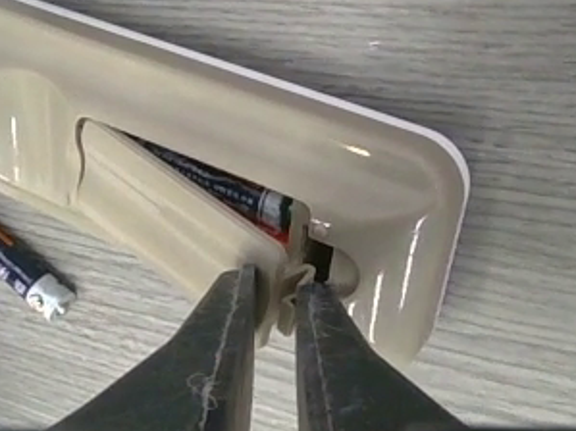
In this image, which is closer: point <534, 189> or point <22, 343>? point <534, 189>
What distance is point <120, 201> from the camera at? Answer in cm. 17.7
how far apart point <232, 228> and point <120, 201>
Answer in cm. 3.2
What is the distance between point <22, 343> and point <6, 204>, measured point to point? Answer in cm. 4.8
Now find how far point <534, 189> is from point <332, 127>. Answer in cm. 3.9
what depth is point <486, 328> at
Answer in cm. 17.0
